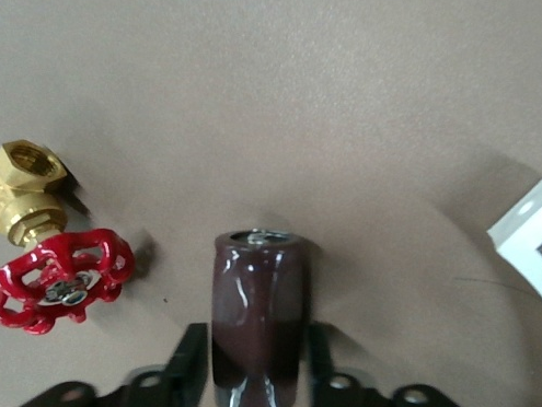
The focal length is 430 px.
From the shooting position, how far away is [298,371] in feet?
0.50

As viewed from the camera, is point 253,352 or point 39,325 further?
point 39,325

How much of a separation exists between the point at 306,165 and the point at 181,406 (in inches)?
3.50

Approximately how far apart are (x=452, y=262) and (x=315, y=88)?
3.03 inches

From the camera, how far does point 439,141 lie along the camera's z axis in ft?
0.46

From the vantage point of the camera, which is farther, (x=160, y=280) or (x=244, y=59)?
(x=160, y=280)

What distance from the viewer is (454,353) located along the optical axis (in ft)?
0.48

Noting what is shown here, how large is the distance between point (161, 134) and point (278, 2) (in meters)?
0.07

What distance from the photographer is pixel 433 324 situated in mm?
147

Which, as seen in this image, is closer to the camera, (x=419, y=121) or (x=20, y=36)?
(x=419, y=121)

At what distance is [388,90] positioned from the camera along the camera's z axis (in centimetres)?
14.4

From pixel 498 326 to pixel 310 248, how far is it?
0.07 metres

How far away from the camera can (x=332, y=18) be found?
14.7cm

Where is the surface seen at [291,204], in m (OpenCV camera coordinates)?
(0.008, 0.000, 0.159)

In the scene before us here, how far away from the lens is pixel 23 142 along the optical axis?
17.8 cm

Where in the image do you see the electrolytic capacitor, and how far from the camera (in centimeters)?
(260, 320), 13.7 centimeters

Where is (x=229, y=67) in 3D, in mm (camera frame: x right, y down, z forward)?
(-16, -52, 161)

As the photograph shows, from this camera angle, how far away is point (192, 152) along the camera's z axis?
169 millimetres
